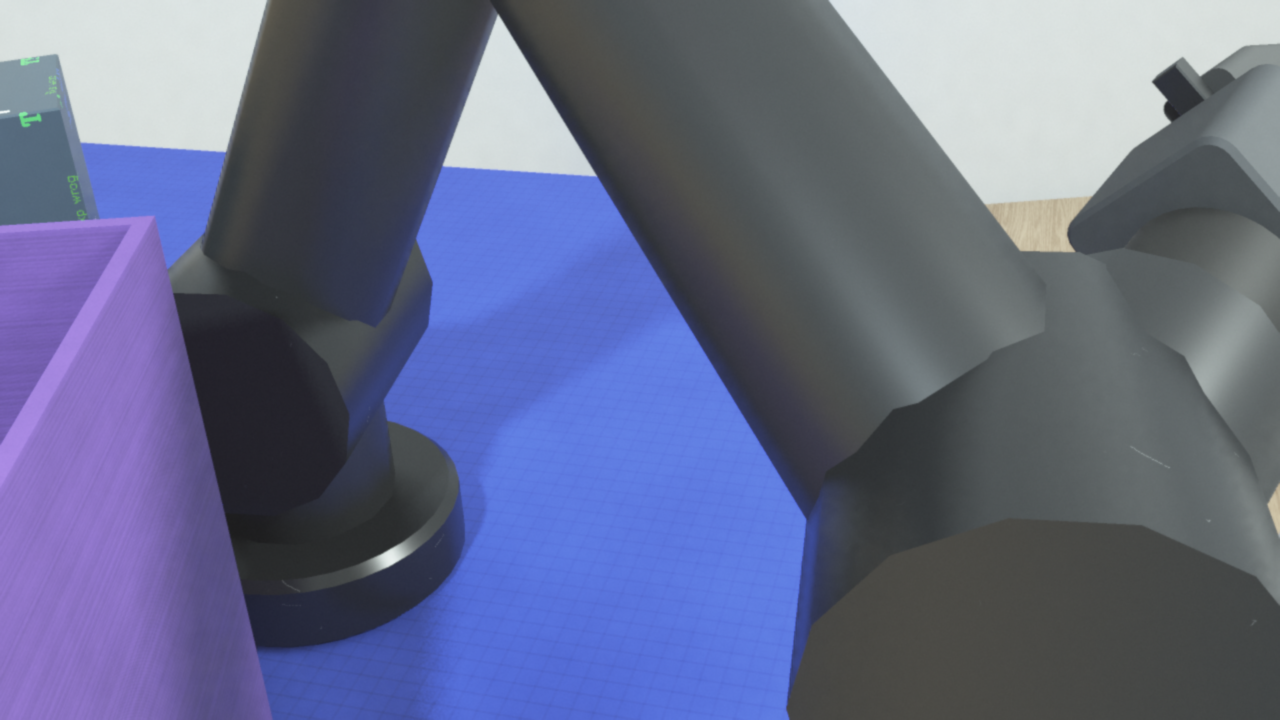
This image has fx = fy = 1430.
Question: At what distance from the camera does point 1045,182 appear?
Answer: 309.2 cm

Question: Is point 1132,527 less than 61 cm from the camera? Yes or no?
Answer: yes

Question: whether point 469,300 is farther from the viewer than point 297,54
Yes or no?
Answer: yes

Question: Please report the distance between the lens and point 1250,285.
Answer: 35.5 cm

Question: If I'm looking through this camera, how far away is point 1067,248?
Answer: 290.0 cm

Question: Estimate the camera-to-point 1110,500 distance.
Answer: 25.4 cm

